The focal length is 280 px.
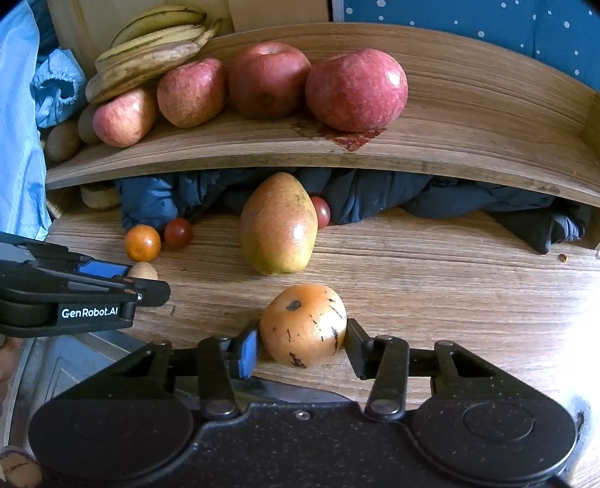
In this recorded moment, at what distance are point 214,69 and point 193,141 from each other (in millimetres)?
64

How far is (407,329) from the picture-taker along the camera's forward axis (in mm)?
167

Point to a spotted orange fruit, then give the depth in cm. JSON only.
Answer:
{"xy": [302, 324], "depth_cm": 12.3}

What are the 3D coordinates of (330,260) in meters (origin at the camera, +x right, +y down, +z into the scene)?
(0.019, 0.001, 0.205)

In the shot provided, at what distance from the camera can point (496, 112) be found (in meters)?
0.19

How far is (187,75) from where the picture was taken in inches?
6.82

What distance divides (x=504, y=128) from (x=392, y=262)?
163mm

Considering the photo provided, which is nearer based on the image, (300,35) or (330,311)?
(330,311)

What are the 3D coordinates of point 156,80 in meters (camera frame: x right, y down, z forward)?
(-0.132, -0.160, 0.189)

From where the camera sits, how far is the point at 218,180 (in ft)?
0.69

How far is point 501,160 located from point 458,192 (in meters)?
0.05

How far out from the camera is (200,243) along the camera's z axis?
0.23m

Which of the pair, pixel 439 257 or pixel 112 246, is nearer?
pixel 439 257

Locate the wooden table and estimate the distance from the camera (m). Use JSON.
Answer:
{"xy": [450, 277], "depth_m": 0.184}

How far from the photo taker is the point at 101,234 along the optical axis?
0.25 m

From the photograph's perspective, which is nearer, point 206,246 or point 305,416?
point 305,416

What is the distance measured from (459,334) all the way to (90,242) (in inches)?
14.10

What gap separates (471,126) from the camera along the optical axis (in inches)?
7.13

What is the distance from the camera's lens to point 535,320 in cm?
15.2
